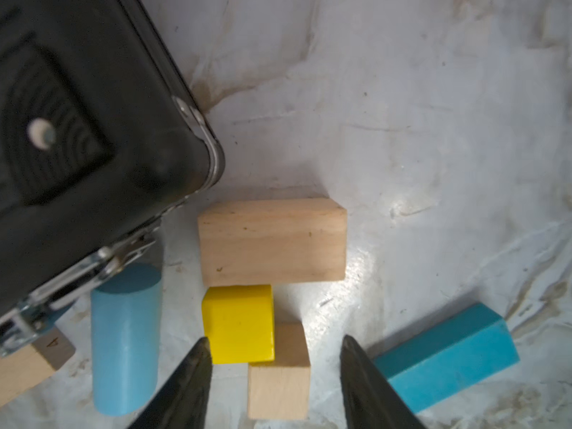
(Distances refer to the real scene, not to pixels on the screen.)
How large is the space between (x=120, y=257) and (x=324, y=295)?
10.0 cm

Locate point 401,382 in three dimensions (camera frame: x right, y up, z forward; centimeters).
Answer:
(6.2, -8.4, 13.3)

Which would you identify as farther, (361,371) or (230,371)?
(230,371)

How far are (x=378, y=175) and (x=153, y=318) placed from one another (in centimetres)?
12.8

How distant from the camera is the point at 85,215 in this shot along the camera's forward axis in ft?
0.194

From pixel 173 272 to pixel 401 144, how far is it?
5.19 inches

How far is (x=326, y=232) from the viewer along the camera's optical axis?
3.85 inches

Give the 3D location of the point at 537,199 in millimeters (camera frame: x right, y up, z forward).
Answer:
(130, 7, 130)

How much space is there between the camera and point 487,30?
0.370ft

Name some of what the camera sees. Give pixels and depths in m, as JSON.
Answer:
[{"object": "smaller tan cube", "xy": [278, 375], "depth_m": 0.111}, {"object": "tan wooden block", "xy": [272, 241], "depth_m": 0.098}, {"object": "pale blue cylinder", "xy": [126, 334], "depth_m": 0.106}, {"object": "black case", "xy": [49, 149], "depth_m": 0.054}]

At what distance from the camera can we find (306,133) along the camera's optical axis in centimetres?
11.8

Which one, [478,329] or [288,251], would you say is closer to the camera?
[288,251]

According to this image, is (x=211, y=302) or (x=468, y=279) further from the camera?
(x=468, y=279)

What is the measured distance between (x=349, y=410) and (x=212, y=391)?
0.097 metres

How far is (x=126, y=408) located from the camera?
0.360 feet

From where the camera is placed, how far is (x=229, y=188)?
4.73 inches

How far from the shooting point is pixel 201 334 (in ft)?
0.442

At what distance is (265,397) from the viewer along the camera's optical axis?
0.371 feet
